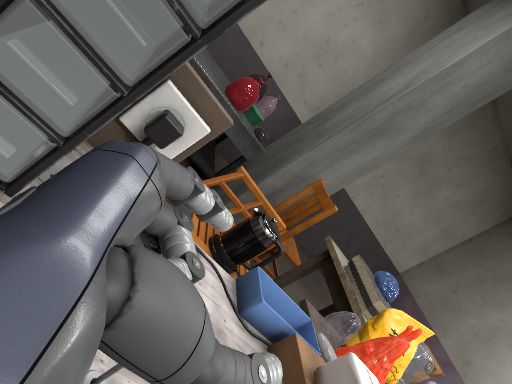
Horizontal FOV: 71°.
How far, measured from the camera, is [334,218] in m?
4.482

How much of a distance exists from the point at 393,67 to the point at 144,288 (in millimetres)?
2969

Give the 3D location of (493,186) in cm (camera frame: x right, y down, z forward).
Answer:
(296.9, -6.9, 445.6)

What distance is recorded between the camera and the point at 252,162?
2.957m

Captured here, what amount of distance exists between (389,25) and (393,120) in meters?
1.385

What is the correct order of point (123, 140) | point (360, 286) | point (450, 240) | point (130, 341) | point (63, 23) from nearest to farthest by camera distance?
point (130, 341) < point (63, 23) < point (123, 140) < point (360, 286) < point (450, 240)

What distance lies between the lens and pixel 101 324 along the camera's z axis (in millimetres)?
83

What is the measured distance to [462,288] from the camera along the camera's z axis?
14.738 ft

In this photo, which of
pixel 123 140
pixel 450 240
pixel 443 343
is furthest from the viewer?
pixel 450 240

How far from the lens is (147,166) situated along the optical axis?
0.417 feet

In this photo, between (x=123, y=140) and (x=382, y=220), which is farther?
(x=382, y=220)

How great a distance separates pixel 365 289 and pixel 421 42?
2.819 m

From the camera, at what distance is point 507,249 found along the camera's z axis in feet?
14.778

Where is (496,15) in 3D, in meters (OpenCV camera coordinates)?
(1.599, -1.173, 2.369)

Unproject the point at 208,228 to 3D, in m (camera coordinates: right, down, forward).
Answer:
(-0.198, 0.152, 1.486)

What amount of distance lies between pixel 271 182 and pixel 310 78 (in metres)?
1.425

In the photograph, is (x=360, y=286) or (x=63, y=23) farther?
(x=360, y=286)

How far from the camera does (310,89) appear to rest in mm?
3572

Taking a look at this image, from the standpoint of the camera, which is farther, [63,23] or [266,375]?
[63,23]

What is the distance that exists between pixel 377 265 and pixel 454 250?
1.055 metres

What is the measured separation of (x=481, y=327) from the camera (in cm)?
407.0

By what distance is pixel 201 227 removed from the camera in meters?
1.433

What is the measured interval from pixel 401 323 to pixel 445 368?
147.82 inches
